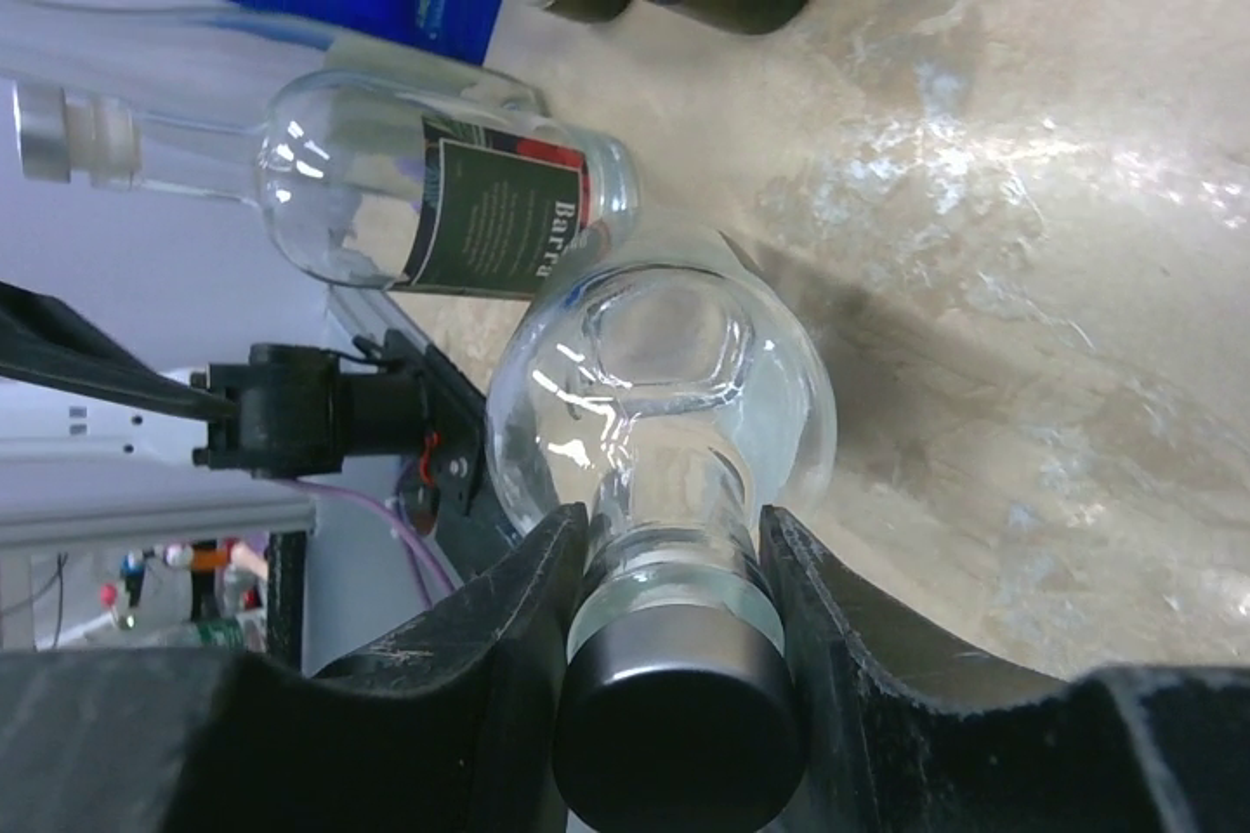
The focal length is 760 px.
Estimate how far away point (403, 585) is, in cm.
63.4
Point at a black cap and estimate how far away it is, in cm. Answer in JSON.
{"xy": [677, 729], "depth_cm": 9.1}
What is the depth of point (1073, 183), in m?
0.221
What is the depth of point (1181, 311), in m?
0.200
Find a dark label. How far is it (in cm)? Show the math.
Pixel: (455, 202)
Endpoints: (481, 296), (512, 134)
Size in the image = sqrt((512 - 481)^2 + (296 - 134)^2) = 165 px
True size: about 7.4 cm
Depth = focal length * true size / size in the image = 760 * 7.4 / 165 = 34.1 cm
